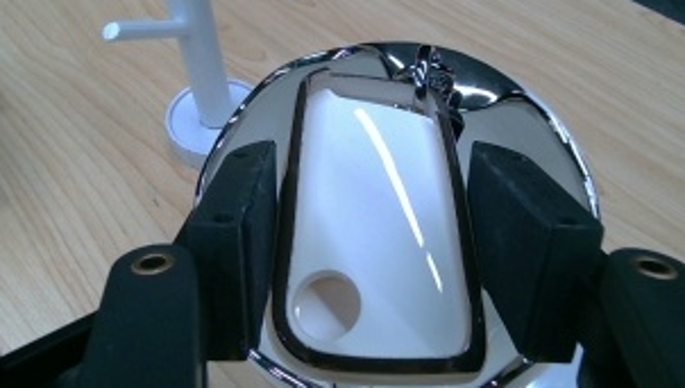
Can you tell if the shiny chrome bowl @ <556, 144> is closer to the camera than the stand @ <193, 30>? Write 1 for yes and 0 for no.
1
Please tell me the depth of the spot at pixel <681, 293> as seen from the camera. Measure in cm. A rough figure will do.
6 cm
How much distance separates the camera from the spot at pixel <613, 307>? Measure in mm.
68 mm
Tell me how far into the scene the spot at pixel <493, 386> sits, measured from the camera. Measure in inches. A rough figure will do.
5 in
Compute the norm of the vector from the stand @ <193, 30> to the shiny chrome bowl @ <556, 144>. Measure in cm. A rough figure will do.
16 cm
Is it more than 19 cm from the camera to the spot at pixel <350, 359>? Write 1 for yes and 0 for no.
0
